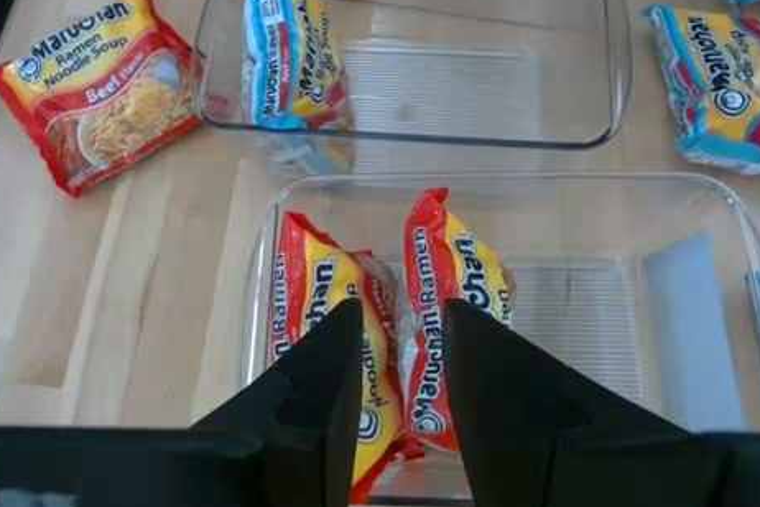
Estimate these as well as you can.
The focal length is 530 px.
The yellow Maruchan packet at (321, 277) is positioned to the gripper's left.
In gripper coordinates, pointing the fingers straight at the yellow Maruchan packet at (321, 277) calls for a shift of 3 cm left and 6 cm down.
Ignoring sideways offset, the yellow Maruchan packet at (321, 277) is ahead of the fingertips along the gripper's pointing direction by 15 cm.
